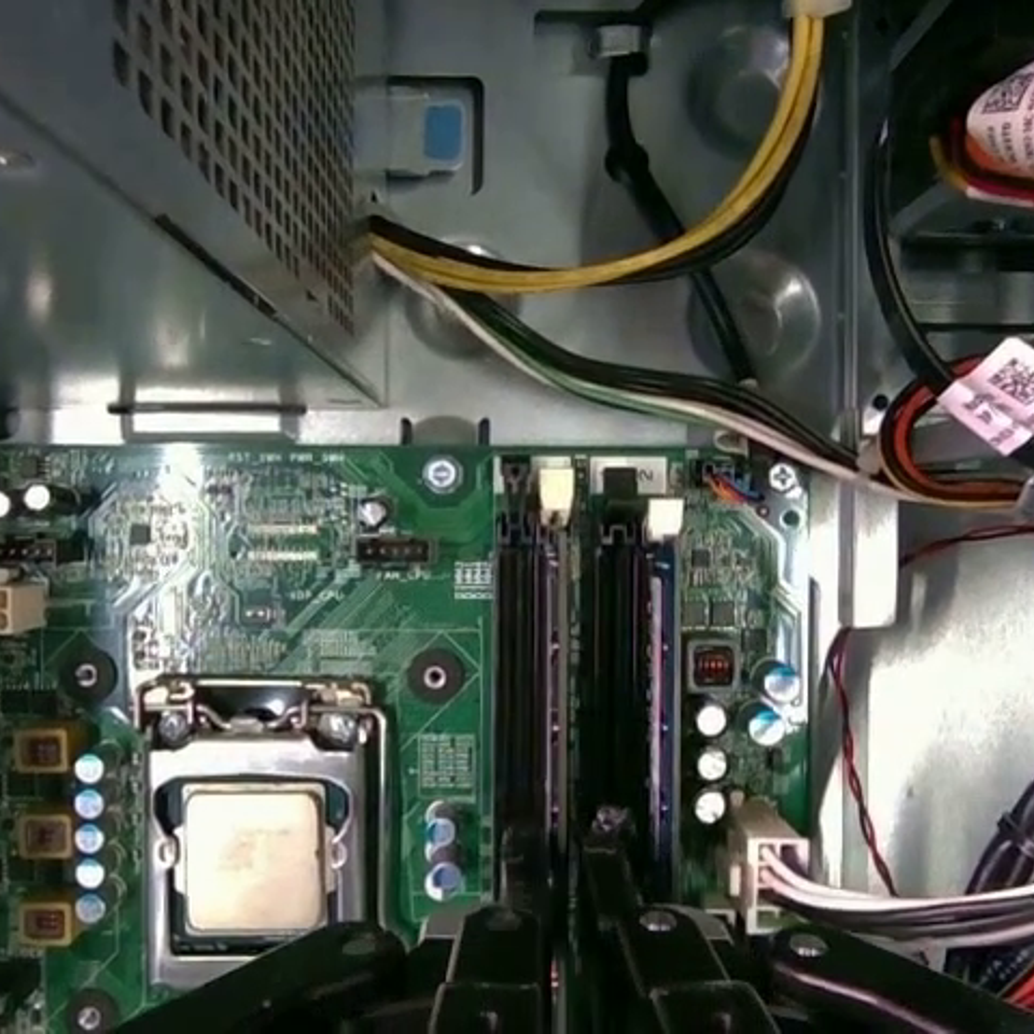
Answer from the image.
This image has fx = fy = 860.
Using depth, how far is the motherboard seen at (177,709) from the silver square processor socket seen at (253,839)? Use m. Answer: around 0.032 metres
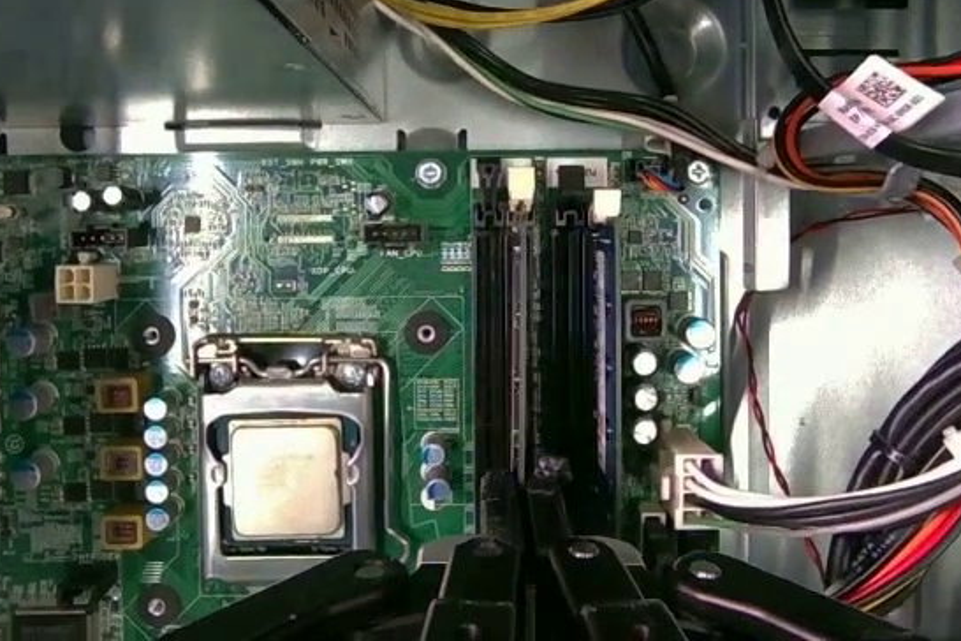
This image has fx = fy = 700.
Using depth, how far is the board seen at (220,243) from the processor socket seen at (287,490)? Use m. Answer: around 0.069 metres
